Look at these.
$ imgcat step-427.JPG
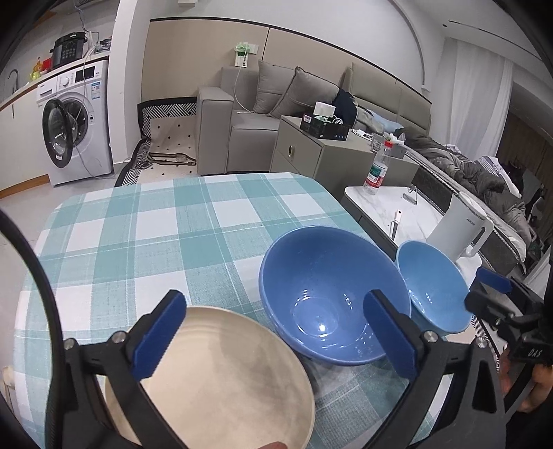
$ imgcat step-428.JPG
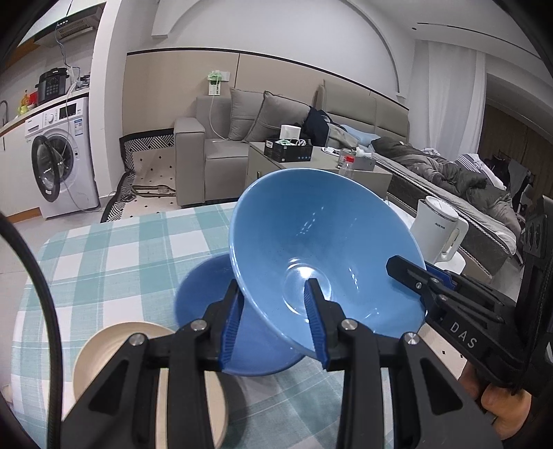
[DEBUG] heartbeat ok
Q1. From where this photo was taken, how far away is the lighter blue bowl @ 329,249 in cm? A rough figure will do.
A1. approx. 21 centimeters

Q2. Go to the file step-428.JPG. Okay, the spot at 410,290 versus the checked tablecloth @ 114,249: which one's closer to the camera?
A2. the spot at 410,290

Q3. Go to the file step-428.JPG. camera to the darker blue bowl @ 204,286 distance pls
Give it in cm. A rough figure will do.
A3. approx. 26 centimeters

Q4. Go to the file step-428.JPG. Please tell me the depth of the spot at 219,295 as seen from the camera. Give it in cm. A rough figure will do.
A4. approx. 28 centimeters

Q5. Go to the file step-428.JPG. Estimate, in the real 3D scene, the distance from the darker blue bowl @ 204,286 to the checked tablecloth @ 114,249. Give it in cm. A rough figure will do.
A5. approx. 28 centimeters

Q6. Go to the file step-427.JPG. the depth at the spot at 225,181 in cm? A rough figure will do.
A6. approx. 47 centimeters

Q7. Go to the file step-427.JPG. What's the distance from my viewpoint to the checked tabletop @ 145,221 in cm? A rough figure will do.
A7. approx. 33 centimeters

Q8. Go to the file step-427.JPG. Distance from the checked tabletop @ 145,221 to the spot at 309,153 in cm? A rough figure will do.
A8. approx. 68 centimeters

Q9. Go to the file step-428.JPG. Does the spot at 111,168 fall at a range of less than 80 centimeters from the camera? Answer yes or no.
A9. no

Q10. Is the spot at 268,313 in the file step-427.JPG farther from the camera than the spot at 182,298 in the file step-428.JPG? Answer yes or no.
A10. no

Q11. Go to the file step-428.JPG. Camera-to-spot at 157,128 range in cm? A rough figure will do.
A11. approx. 154 centimeters

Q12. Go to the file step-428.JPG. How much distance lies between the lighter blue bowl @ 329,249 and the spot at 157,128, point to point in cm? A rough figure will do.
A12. approx. 197 centimeters

